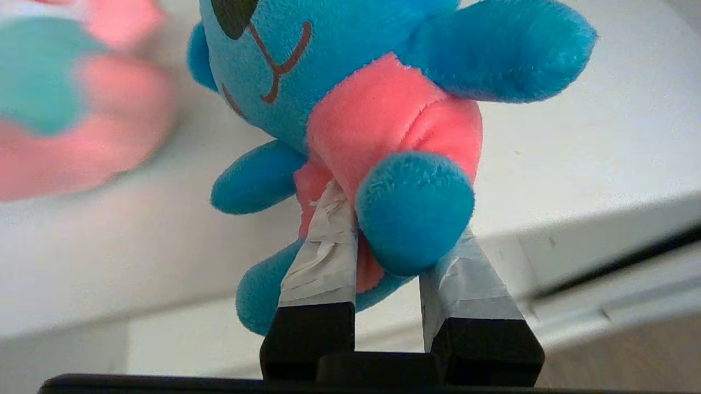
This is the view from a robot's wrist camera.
Question: Estimate the distance between the camera and the spot at (664, 28). (Unit: mm)
Answer: The distance between the lens and the spot at (664, 28) is 410 mm.

Question: Estimate the distance between the camera and the spot at (233, 133). (Unit: mm)
Answer: The distance between the lens and the spot at (233, 133) is 262 mm.

Question: Estimate the distance between the camera and the spot at (501, 192). (Unit: mm)
Answer: The distance between the lens and the spot at (501, 192) is 273 mm.

Question: Estimate the distance between the camera and the spot at (679, 335). (Unit: mm)
Answer: The distance between the lens and the spot at (679, 335) is 851 mm.

Question: Estimate the distance between the camera and the spot at (574, 313). (Unit: mm)
Answer: The distance between the lens and the spot at (574, 313) is 747 mm.

Question: Estimate the distance between the camera and the spot at (247, 353). (Unit: mm)
Answer: The distance between the lens and the spot at (247, 353) is 640 mm.

